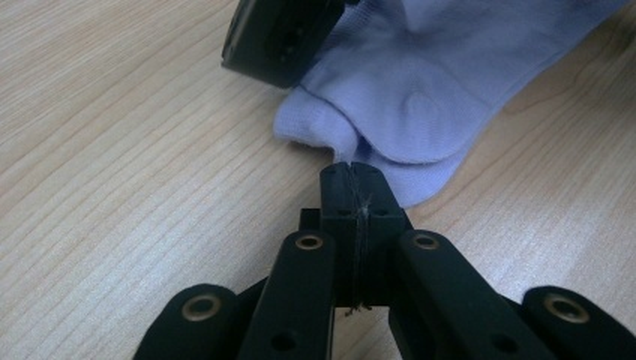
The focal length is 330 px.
Please compute the straight-line distance between the pale lilac sock at (420, 81) and the spot at pixel (107, 23).
A) 145 millimeters B) 236 millimeters
Answer: A)
Find the distance between the spot at pixel (183, 174) and the camera.
A) 68 millimeters B) 119 millimeters
Answer: B)
Checking: how far is the spot at pixel (264, 107) from my camera right now?
A) 129 millimeters B) 407 millimeters C) 229 millimeters D) 721 millimeters
Answer: A)
Estimate the camera's range to the pale lilac sock at (420, 81).
A) 50 millimeters B) 33 millimeters C) 116 millimeters D) 76 millimeters
Answer: C)
Estimate the camera's range to the spot at pixel (126, 324).
A) 99 millimeters B) 201 millimeters C) 408 millimeters D) 49 millimeters
Answer: A)
